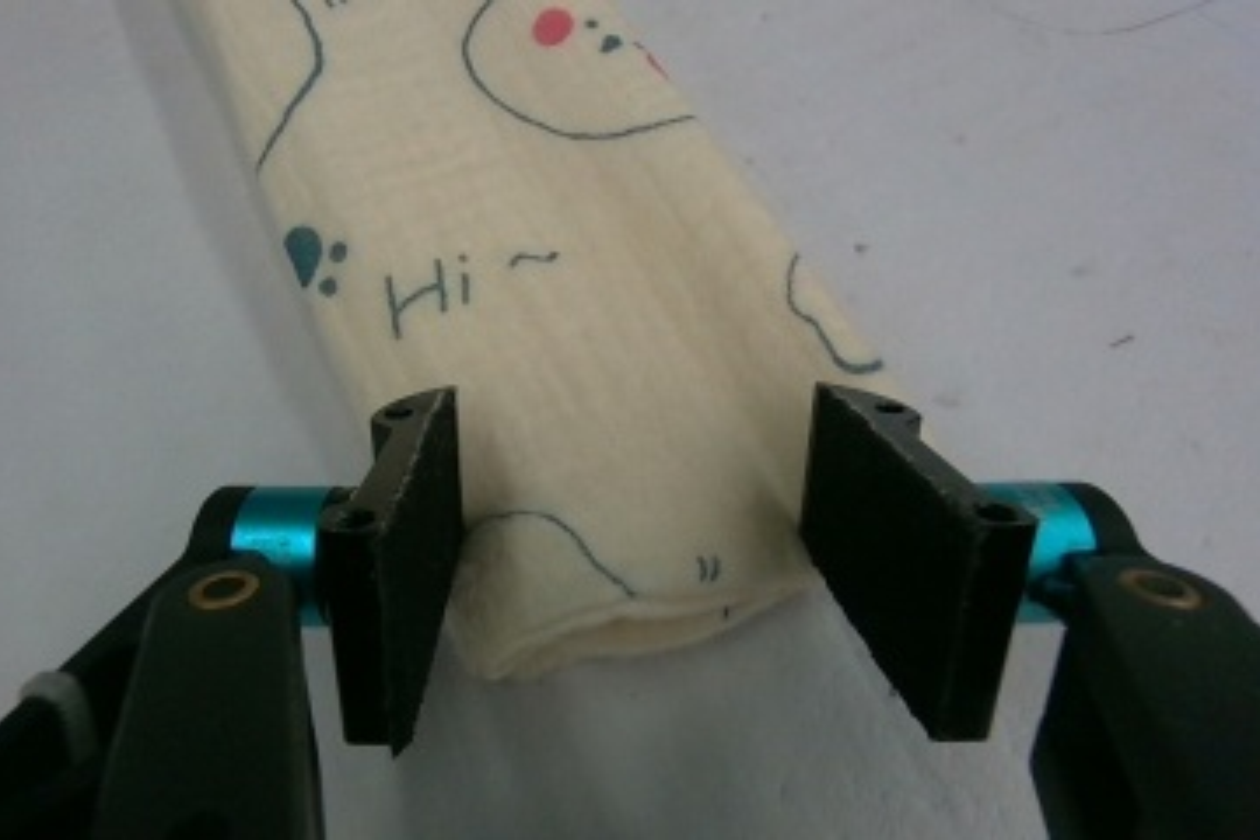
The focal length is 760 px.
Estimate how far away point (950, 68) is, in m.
0.154
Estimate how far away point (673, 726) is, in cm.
9.9
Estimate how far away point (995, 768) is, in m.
0.095
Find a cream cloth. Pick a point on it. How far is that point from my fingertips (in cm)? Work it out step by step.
Where the fingertips would meet: pixel (615, 463), depth ≈ 11.2 cm
Cream cloth: pixel (544, 260), depth ≈ 12.7 cm
Ahead = object depth − fingertip depth = 12.7 − 11.2 = 1.5 cm
Right of the fingertips ≈ -1.1 cm
Down from the fingertips ≈ -3.3 cm
Total distance = √(ahead² + right² + down²) = √(1.5² + (-1.1)² + (-3.3)²) = 3.8 cm
